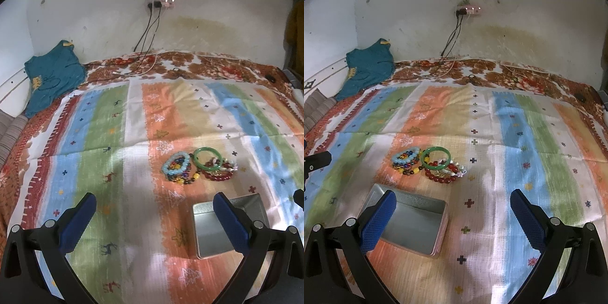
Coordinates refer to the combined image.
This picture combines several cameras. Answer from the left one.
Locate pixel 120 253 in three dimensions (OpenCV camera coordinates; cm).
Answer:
(-5.7, 18.0, 20.5)

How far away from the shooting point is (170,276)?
0.173 m

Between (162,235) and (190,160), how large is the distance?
0.189m

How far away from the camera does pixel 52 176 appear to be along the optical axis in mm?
319

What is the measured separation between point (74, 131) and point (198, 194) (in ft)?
1.366

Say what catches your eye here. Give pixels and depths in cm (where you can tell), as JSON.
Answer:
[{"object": "teal garment", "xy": [54, 77], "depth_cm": 60.7}, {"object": "striped cloth", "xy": [110, 131], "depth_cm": 41.3}, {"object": "green bangle", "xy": [208, 158]}, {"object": "light blue bead bracelet", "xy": [175, 164]}, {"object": "red bead bracelet", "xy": [218, 175]}, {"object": "floral bedspread", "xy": [3, 187]}]

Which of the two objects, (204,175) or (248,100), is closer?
(204,175)

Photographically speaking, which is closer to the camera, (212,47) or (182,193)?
(182,193)

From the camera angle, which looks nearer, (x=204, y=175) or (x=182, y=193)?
(x=182, y=193)

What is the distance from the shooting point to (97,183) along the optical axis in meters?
0.304

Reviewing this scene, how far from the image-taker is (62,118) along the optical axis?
0.486m

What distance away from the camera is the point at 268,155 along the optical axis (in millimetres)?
331

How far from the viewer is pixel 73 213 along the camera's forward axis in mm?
78

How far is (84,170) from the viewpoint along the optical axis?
32.9 cm

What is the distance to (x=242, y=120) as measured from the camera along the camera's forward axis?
0.431m

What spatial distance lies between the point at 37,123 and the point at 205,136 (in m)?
0.680

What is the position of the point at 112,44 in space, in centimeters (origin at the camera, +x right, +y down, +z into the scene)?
(-26.5, -72.6, 74.1)

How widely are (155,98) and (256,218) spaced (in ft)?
1.617
